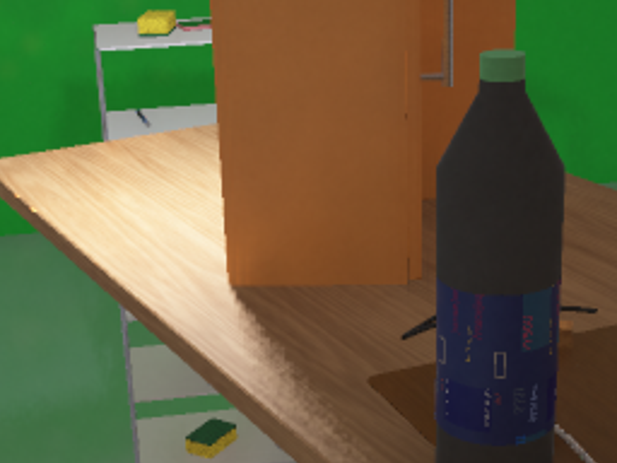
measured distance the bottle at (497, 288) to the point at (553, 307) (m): 0.05
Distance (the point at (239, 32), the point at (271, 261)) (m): 0.24
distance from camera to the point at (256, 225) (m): 1.29
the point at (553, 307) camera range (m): 0.87
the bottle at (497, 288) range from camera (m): 0.84
